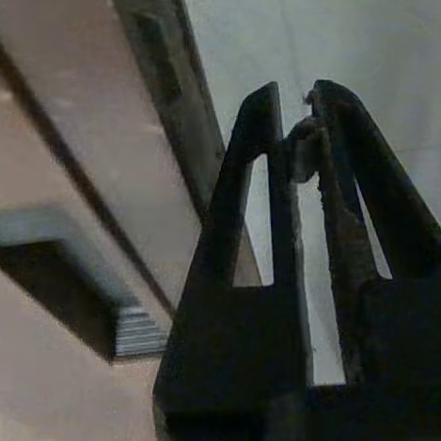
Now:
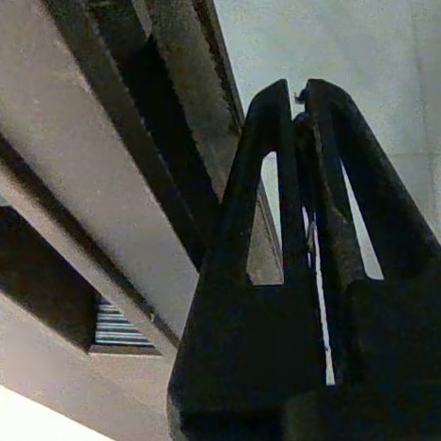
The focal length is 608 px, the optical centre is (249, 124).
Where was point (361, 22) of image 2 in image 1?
[238, 44]
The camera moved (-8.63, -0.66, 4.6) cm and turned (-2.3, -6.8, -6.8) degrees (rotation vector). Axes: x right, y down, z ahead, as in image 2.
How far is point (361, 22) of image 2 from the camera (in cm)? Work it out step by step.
Same point in image 1: (238, 44)
Lens distortion: small
Without the rotation = (238, 44) rotated by (2.3, 6.8, 6.8) degrees = (322, 22)
Shift in x = 322 - 361 = -39 px
Pixels from centre = 322 - 249 = 73 px
Depth = (focal length × move right - pixels from centre × move ahead) / shift = (608 × (-8.63) - 73 × 4.6) / (-39) = (-5247.04 - 335.8) / (-39) = -5582.84 / (-39) = 143.1 cm
